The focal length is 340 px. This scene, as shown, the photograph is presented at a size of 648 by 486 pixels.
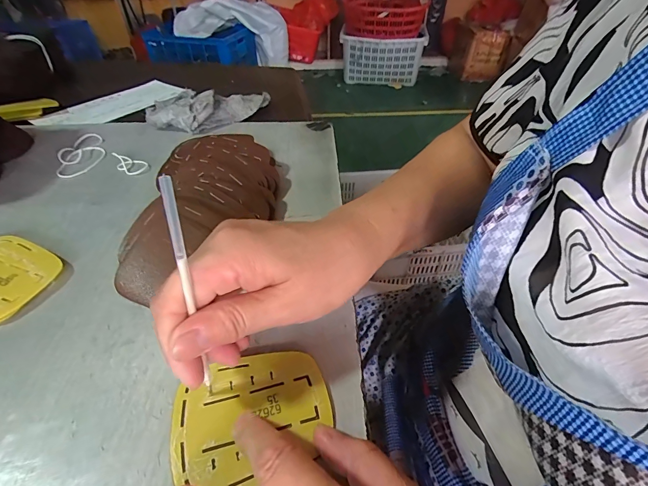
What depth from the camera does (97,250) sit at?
28.4 cm

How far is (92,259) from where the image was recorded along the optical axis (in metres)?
0.276

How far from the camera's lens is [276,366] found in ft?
0.683

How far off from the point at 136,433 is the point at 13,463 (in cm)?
5.7

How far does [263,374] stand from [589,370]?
0.161 meters

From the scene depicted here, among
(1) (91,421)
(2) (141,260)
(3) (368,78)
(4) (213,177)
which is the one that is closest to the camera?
(1) (91,421)

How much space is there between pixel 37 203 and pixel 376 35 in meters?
2.540

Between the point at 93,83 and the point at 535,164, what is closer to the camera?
the point at 535,164

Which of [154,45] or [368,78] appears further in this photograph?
[368,78]

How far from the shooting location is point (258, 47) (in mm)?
2291

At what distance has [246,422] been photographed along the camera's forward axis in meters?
0.176

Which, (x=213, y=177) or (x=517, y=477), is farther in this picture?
(x=213, y=177)

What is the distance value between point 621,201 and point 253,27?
2675 mm

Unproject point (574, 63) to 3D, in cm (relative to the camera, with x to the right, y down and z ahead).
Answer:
(14.8, -10.6, 20.4)

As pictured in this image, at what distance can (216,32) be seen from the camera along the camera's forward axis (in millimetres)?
2227

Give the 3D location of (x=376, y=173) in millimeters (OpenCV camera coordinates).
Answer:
(186, -245, 1215)

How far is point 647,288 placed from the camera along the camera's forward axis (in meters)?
0.133

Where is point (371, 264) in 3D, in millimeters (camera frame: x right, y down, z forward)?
(28, 12, 202)

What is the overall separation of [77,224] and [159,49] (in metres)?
2.428

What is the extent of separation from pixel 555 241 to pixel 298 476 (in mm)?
161

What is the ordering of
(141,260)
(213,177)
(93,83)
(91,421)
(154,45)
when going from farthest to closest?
(154,45) → (93,83) → (213,177) → (141,260) → (91,421)

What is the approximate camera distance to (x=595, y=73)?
0.597 feet

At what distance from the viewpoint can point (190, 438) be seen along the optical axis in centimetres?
18.0
